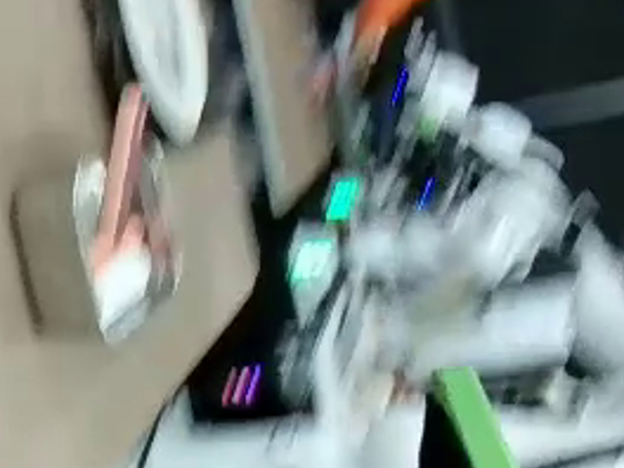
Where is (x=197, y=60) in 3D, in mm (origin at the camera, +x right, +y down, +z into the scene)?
(-137, -210, 1017)

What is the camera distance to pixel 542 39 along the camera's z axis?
3689 millimetres

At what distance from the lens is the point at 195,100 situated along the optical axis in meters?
0.981

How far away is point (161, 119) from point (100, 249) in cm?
30.5

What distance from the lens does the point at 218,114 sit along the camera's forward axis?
117.3cm

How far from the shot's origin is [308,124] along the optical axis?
2515 millimetres

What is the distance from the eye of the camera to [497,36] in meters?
3.719

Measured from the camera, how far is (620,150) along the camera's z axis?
380.5 cm

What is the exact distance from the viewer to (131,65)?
2.708 feet

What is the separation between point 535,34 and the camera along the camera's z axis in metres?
3.688

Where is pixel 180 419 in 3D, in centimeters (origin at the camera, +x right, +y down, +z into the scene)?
(-18.1, 26.5, 119.4)

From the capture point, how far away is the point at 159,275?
703 millimetres

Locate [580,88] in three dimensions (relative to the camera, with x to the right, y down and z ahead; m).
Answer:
(1.226, -0.629, 3.734)
